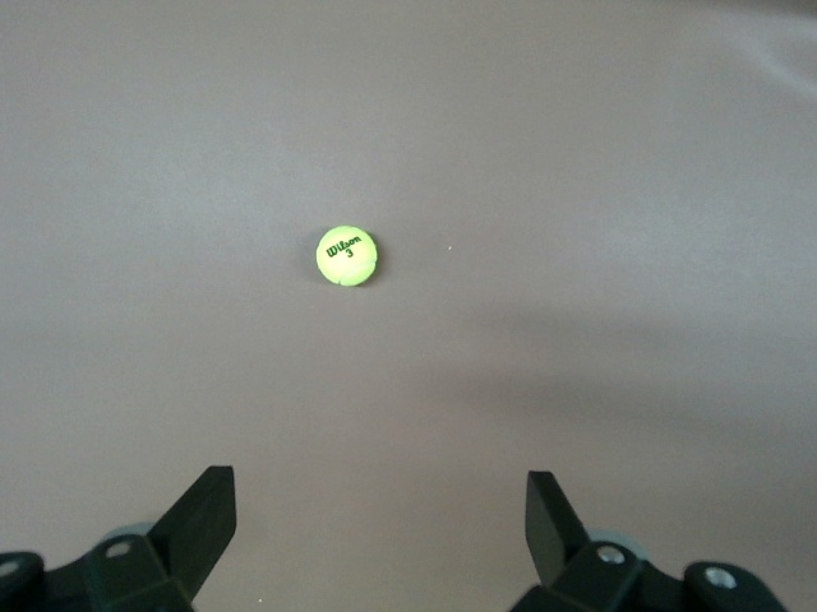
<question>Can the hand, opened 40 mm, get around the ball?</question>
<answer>nope</answer>
